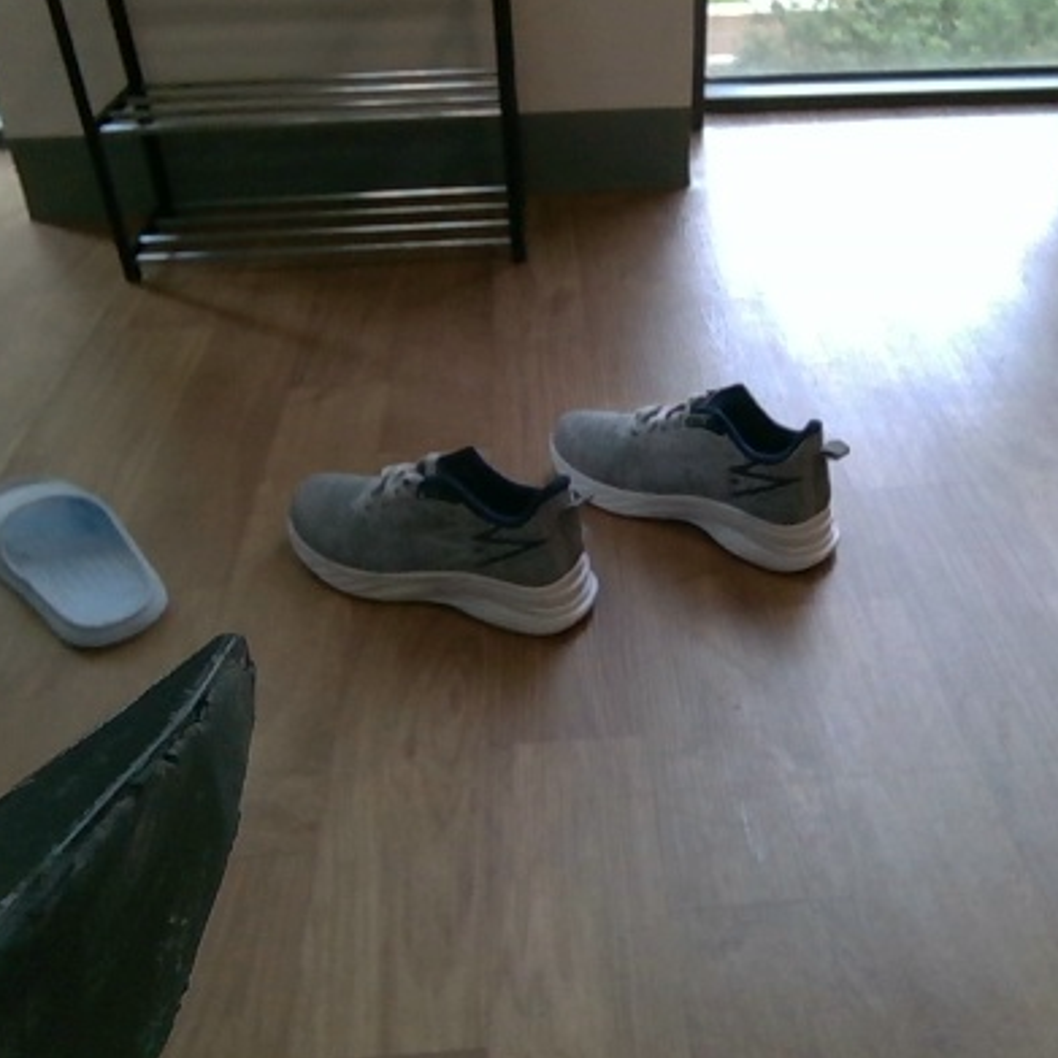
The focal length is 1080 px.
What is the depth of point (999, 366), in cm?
112.0
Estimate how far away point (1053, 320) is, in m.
1.202
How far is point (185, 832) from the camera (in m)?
0.084
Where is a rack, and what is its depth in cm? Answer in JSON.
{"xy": [147, 115], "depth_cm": 137.3}
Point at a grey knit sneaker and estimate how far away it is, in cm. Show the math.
Location: (707, 461)
Edge pixels: (684, 517), (732, 385)
Size in pixels = √((732 − 684)² + (517 − 385)²) = 140 px
True size ≈ 11.1 cm
Depth = focal length × true size ÷ size in pixels = 1080 × 11.1 ÷ 140 = 85.6 cm
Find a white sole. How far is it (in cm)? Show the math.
Location: (534, 610)
Edge pixels: (310, 570), (593, 599)
Size in pixels = √((593 − 310)² + (599 − 570)²) = 284 px
True size ≈ 21.1 cm
Depth = focal length × true size ÷ size in pixels = 1080 × 21.1 ÷ 284 = 80.2 cm
